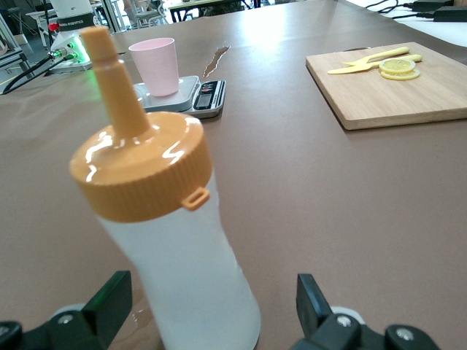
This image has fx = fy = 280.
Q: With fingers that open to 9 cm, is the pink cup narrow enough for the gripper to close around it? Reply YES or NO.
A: YES
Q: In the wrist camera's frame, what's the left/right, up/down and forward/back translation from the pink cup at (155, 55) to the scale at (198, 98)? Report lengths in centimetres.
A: 6.2 cm to the right, 5.2 cm down and 6.8 cm forward
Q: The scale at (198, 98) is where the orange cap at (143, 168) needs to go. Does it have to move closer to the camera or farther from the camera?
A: Farther
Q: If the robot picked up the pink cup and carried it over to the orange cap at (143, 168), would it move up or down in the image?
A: Down
